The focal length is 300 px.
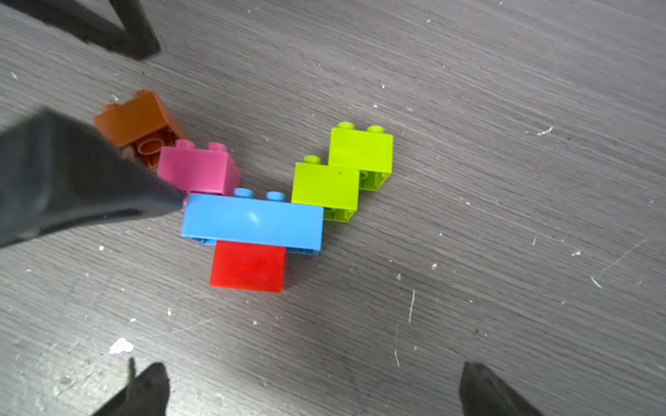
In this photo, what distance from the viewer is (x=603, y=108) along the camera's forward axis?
0.631ft

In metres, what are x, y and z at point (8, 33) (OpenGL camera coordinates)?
(-0.202, 0.101, -0.181)

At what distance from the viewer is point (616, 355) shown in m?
0.162

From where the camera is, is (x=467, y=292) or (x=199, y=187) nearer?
(x=199, y=187)

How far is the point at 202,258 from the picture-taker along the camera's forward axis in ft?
0.528

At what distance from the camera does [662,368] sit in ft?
0.533

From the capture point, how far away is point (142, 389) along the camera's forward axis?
0.083 m

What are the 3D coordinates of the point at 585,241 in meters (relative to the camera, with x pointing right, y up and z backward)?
(0.143, -0.018, -0.174)

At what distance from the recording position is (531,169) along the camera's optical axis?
0.594 feet

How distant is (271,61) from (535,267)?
19.1 centimetres

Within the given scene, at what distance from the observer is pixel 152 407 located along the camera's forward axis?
0.281ft

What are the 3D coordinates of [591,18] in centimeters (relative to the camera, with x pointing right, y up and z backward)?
(17.6, 12.0, -20.6)

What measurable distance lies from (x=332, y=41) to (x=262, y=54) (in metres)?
0.045

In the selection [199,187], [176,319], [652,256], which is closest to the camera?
[199,187]

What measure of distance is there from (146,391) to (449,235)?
15.0 cm

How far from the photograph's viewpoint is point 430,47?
0.194m

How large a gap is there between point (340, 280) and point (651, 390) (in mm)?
170

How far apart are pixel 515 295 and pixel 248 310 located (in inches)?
5.68

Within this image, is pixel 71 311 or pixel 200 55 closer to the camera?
pixel 71 311

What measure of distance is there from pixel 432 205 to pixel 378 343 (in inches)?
3.00

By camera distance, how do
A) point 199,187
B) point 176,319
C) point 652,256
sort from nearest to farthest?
point 199,187
point 176,319
point 652,256

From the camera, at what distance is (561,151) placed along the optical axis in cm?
18.5
